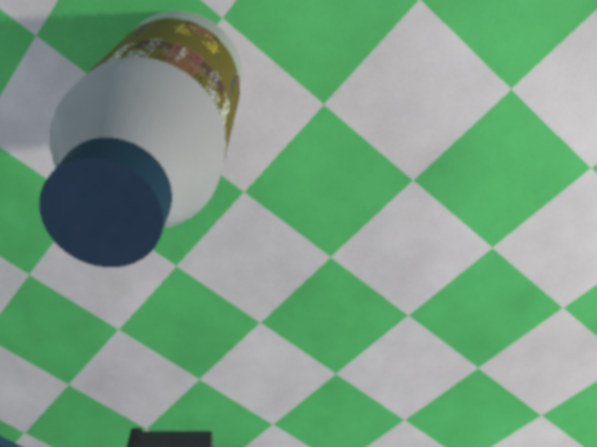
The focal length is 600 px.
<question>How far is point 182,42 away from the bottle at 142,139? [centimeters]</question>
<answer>6</answer>
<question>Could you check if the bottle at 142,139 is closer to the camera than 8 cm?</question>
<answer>nope</answer>
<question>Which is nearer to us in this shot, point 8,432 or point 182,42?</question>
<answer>point 182,42</answer>
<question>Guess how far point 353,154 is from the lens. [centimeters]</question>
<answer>27</answer>
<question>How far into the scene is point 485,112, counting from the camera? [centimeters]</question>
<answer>26</answer>
